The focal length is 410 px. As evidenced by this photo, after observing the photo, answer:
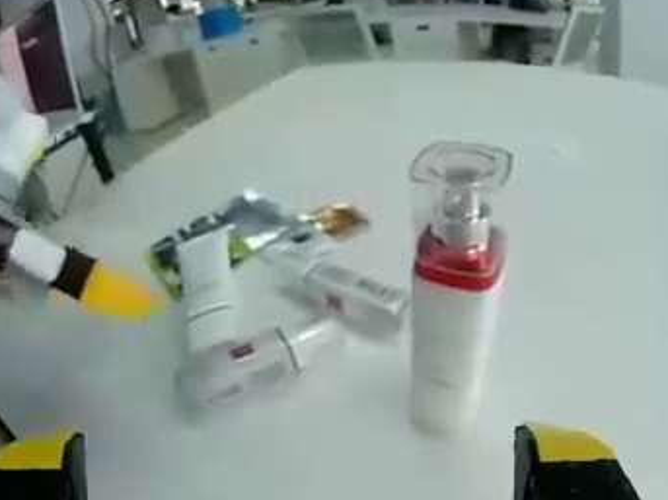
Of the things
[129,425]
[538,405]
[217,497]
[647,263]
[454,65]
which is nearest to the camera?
[217,497]

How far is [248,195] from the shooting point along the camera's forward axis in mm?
508

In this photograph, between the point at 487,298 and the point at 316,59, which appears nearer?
the point at 487,298

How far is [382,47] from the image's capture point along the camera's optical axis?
2263mm

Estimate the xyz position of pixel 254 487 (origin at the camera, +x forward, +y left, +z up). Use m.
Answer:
(0.217, 0.046, -0.144)

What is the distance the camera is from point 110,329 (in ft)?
1.149

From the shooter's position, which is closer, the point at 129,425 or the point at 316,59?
the point at 129,425

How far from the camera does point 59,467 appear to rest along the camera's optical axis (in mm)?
73

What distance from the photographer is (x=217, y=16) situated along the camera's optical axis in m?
2.668

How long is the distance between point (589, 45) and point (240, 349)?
2.028 meters

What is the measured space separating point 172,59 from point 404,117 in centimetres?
314.2

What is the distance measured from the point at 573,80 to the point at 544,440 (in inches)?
39.60

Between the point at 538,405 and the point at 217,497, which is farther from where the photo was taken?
the point at 538,405

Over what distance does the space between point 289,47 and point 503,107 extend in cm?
206.4

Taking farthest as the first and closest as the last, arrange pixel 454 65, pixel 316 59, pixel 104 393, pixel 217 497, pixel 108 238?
pixel 316 59 > pixel 454 65 > pixel 108 238 > pixel 104 393 > pixel 217 497

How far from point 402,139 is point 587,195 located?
0.942 feet

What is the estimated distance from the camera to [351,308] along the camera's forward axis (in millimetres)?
310

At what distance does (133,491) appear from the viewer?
215mm

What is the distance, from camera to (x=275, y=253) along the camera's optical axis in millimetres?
406

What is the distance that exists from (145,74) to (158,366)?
370.9cm

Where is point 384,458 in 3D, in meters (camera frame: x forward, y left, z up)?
(0.225, -0.032, -0.125)

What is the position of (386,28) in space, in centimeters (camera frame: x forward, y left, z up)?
(218.5, -33.3, 131.0)

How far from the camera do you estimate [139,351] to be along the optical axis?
1.057 feet
